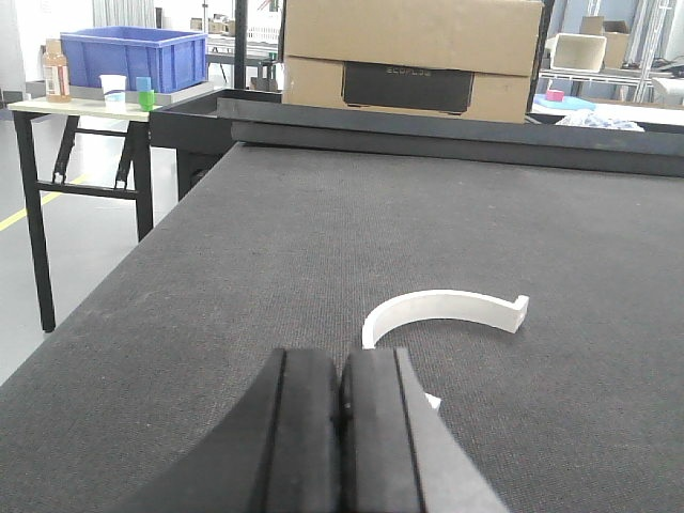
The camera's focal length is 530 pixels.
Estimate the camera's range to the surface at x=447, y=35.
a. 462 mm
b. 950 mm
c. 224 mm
b
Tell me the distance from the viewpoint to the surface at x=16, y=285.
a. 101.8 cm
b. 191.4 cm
b
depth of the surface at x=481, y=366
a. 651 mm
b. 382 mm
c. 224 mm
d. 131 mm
b
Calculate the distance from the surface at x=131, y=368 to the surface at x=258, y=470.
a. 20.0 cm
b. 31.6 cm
b
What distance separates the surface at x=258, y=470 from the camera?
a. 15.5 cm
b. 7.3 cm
b
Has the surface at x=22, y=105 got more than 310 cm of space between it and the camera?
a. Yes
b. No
b
